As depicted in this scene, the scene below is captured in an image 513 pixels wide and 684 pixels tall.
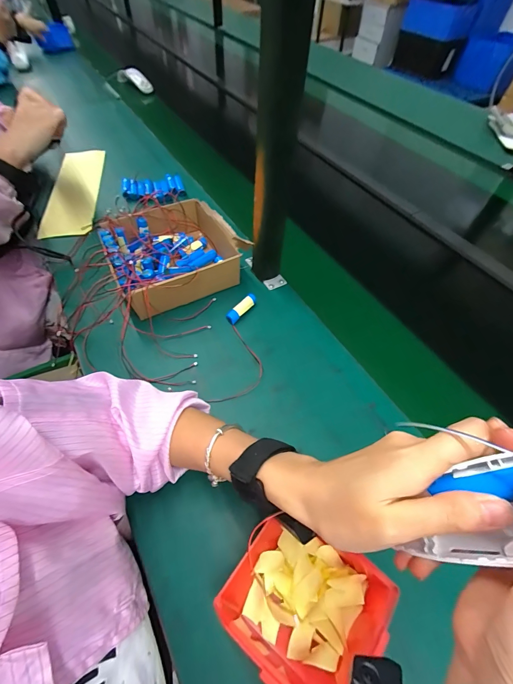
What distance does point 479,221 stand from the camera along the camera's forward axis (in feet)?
3.349

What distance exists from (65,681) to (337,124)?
72.76 inches

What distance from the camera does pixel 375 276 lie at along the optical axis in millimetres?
1159

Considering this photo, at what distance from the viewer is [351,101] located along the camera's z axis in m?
1.316

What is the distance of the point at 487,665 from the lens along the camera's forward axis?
0.137 m

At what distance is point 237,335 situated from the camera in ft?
1.681

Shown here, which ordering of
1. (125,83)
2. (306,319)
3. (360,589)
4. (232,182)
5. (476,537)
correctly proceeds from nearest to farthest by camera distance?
(476,537), (360,589), (306,319), (125,83), (232,182)

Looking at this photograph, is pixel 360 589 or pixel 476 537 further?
pixel 360 589

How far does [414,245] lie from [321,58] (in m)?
0.774

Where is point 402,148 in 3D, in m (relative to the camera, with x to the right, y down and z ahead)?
(0.701, -0.928, 1.436)

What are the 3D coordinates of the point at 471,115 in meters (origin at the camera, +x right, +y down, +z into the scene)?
(0.841, -0.885, 1.170)

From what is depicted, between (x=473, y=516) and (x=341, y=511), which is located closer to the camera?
(x=473, y=516)

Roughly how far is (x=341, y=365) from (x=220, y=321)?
222 mm

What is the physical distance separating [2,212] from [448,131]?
1595mm

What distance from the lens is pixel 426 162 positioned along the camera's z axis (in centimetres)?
141.5

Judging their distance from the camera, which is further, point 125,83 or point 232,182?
point 232,182

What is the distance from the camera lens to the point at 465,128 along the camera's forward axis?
3.963ft

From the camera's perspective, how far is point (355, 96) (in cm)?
128.6

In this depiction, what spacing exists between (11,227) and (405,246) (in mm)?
1114

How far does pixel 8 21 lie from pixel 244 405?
1.565m

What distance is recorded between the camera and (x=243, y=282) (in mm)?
588

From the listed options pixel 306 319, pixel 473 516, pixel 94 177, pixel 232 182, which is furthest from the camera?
pixel 232 182

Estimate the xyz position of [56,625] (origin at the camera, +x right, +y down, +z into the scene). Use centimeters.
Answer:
(-12.1, 17.2, 18.1)
